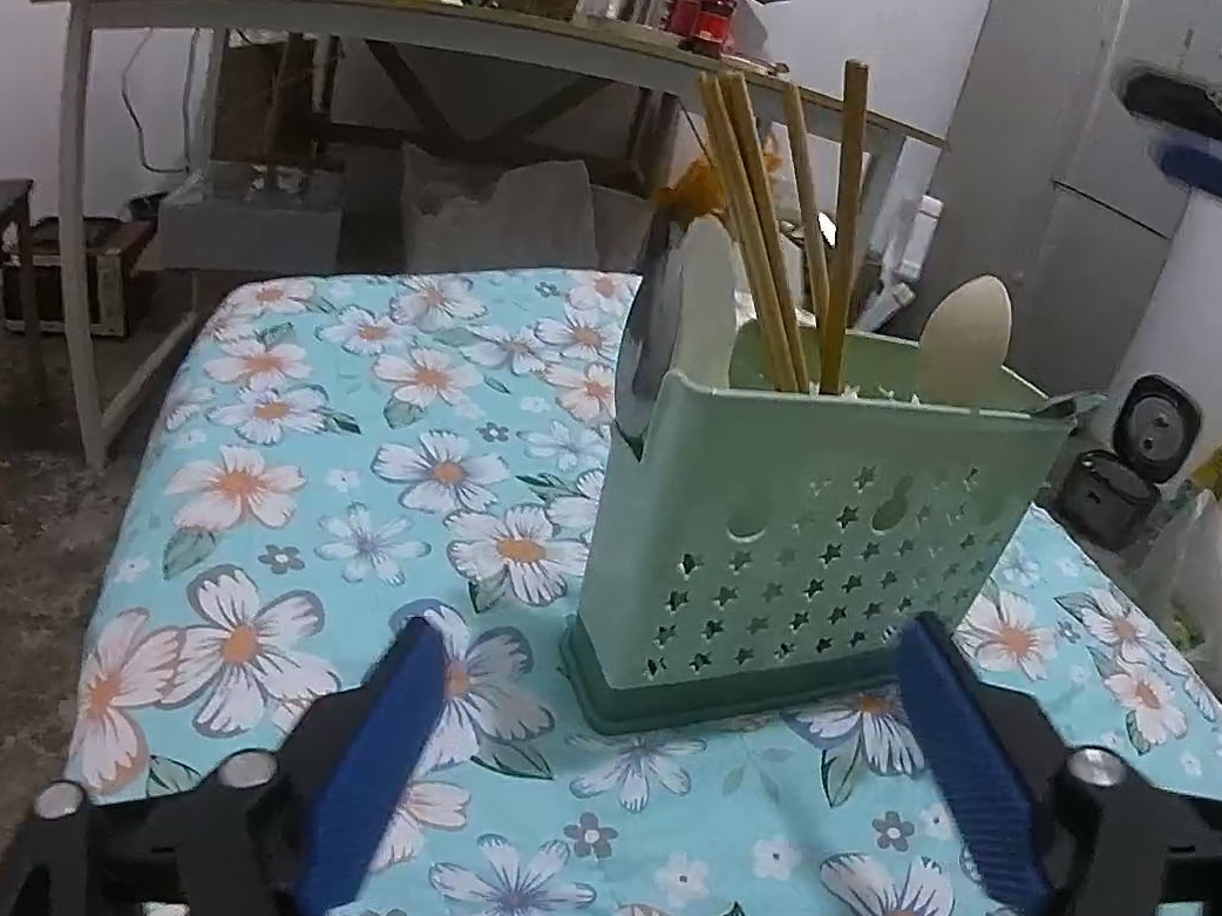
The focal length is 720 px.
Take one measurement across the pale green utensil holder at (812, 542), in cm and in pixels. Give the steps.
True size ≈ 15.4 cm
Edges: (776, 705), (865, 336)
Apparent size = √((865 − 776)² + (705 − 336)²) = 380 px
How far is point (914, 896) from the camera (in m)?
0.209
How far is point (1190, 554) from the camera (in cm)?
111.0
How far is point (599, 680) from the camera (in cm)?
25.3
